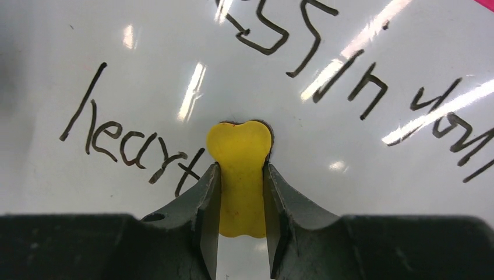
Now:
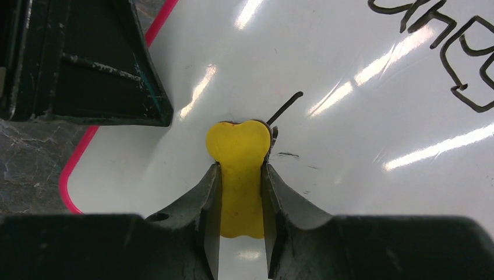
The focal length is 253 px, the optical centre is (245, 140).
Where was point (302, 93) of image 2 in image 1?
[106, 63]
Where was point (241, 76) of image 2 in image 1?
[50, 56]
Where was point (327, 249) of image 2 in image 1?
on the gripper
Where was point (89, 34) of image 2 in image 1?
out of view
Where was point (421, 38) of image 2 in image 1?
out of view
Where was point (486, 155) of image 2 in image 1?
[287, 96]
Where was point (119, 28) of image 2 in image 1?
out of view
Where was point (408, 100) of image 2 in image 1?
[200, 54]
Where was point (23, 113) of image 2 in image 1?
moved
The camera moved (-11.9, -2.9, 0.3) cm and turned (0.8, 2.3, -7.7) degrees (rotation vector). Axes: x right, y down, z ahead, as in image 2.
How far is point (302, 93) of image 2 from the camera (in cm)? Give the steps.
Same point in image 1: (106, 63)
Lens distortion: small
Corrected for the turn = (106, 63) rotated by (-0.8, -2.3, 7.7) degrees = (105, 46)
Parallax in x = 105 - 302 = -197 px
Pixels from centre = 105 - 245 = -140 px
Depth = (focal length × move right - pixels from centre × move ahead) / parallax = (253 × (-11.9) - (-140) × 0.3) / (-197) = (-3010.7 - (-42)) / (-197) = -2968.7 / (-197) = 15.1 cm
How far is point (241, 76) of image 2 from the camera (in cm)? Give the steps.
Same point in image 1: (50, 56)
Lens distortion: small
Corrected for the turn = (50, 56) rotated by (-0.8, -2.3, 7.7) degrees = (48, 31)
Parallax in x = 48 - 241 = -193 px
Pixels from centre = 48 - 245 = -197 px
Depth = (focal length × move right - pixels from centre × move ahead) / parallax = (253 × (-11.9) - (-197) × 0.3) / (-193) = (-3010.7 - (-59.1)) / (-193) = -2951.6 / (-193) = 15.3 cm
